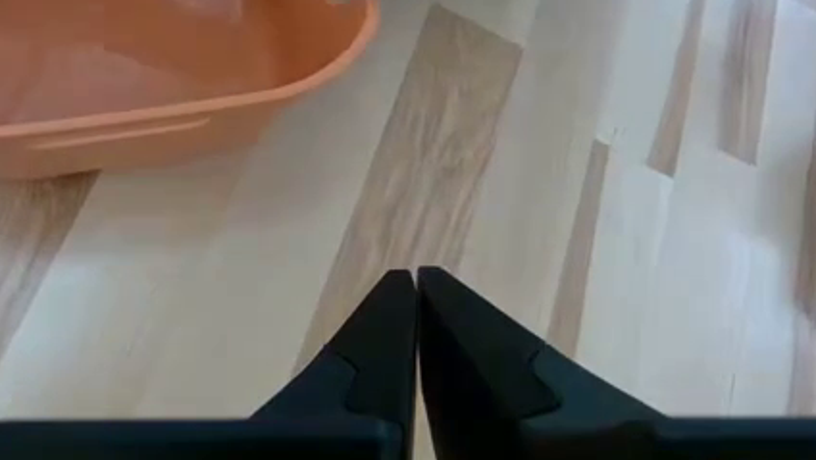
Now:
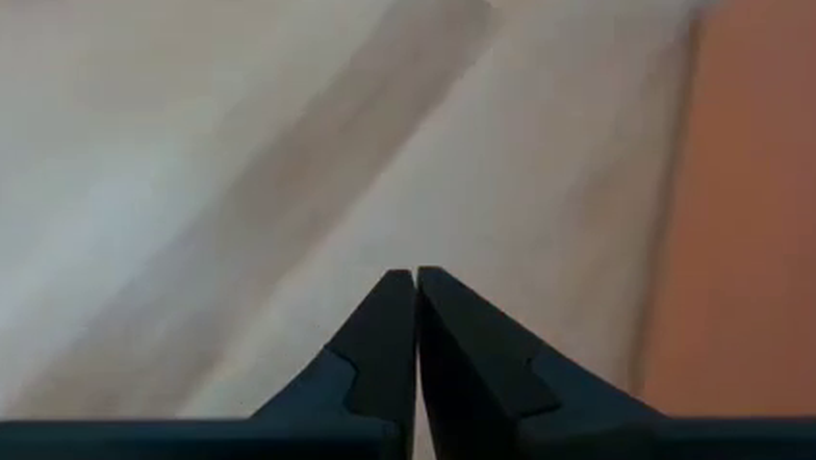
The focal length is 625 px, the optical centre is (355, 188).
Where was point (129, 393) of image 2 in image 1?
out of view
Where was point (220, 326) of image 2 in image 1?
out of view
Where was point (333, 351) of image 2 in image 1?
on the gripper
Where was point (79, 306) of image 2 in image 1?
out of view
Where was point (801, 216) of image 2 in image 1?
out of view
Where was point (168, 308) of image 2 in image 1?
out of view
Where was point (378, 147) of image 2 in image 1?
out of view
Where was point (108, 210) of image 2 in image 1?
out of view
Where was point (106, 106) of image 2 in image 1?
out of view
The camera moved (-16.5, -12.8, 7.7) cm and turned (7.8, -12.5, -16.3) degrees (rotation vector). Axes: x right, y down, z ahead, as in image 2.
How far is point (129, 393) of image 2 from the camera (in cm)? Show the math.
In image 1: out of view, so can't triangulate
Depth ~ 14.6 cm
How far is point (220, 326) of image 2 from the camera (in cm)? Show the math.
In image 1: out of view, so can't triangulate
Depth ~ 15.6 cm
